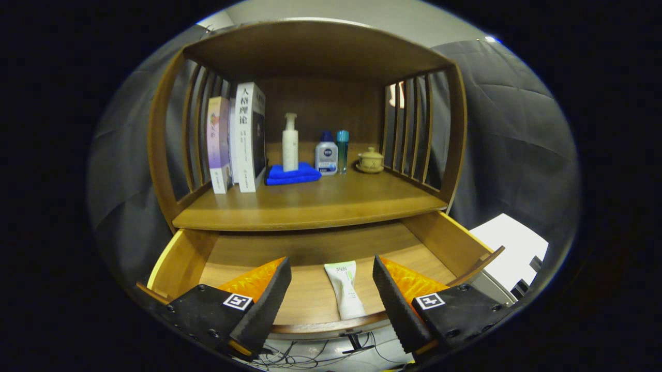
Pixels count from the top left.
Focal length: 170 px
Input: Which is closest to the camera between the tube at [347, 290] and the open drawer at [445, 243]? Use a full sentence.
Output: The tube at [347, 290] and the open drawer at [445, 243] differ in depth, and the closer of them is the tube.
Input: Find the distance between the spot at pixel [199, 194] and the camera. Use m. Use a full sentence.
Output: From where the picture was taken, the spot at pixel [199, 194] is about 0.281 m away.
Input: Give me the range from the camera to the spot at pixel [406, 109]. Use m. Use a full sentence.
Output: Seen from the camera, the spot at pixel [406, 109] lies at a depth of 0.395 m.
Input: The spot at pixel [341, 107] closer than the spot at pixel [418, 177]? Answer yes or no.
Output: no
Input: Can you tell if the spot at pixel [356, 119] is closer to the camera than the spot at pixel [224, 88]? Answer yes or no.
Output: no
